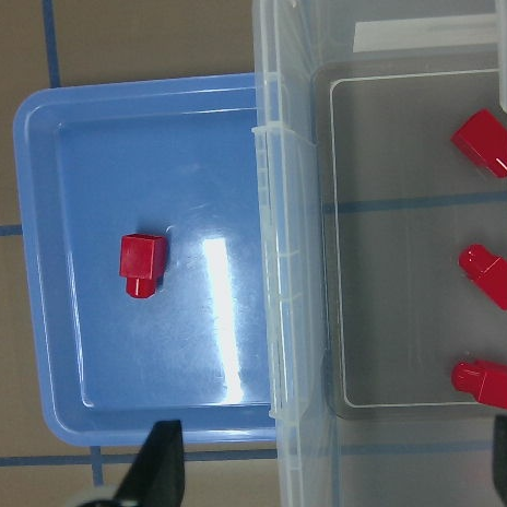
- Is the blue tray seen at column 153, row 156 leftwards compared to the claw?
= Yes
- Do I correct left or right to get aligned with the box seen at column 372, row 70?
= right
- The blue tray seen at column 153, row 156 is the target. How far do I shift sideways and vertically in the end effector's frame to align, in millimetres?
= left: 148, up: 108
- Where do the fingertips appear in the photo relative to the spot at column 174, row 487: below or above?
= Above
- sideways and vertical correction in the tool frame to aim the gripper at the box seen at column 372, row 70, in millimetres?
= right: 56, up: 184
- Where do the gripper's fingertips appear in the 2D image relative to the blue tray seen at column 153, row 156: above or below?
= Below
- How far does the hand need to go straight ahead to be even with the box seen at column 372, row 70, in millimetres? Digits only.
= 314
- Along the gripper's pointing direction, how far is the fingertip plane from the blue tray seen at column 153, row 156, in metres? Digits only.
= 0.33
